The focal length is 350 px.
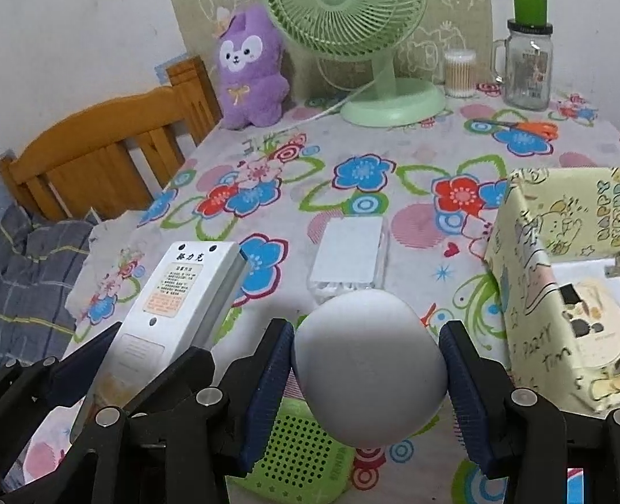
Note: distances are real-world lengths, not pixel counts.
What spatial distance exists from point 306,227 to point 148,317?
9.36 inches

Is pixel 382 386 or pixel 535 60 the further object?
pixel 535 60

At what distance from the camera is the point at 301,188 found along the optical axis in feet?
1.385

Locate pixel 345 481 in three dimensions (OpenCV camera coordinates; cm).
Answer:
(1.6, 14.0, 18.4)

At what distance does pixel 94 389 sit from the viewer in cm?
12.7

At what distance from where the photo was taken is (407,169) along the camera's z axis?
398 mm

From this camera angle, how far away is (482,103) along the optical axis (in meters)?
0.486

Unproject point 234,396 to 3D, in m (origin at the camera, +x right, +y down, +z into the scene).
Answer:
(-0.020, 0.036, 0.083)

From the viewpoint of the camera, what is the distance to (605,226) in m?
0.198

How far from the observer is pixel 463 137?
0.421 meters

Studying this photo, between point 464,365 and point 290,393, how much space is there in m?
0.181

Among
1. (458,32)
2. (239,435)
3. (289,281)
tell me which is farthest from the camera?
(458,32)

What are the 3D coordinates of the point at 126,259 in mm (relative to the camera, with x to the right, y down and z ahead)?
(-242, 11, 419)

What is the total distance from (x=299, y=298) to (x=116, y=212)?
2.837 ft

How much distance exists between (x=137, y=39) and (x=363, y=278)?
0.721 meters

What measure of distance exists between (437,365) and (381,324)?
2.2 cm

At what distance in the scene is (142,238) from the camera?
0.441 metres

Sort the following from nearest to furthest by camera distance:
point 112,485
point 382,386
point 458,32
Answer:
point 112,485 → point 382,386 → point 458,32

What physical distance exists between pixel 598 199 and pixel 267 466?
11.44 inches

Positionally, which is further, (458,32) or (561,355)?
(458,32)

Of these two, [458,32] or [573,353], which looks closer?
[573,353]

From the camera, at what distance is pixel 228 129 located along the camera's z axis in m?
0.630

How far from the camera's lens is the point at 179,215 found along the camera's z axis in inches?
17.92
